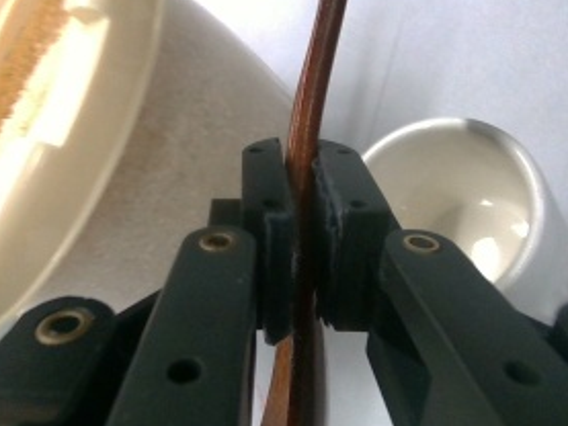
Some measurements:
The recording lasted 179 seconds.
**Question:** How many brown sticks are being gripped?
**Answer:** Just one.

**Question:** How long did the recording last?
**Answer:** It lasted 179 seconds.

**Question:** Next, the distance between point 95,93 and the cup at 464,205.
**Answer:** 14.4cm

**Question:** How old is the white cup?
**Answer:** Can't tell from the photo.

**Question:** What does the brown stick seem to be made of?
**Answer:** It seems to be made of wood.

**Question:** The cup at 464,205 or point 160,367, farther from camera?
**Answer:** the cup at 464,205

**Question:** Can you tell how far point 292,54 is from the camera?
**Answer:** 29.9cm

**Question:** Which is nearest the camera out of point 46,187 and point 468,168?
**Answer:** point 46,187

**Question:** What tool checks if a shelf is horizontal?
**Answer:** A spirit level.

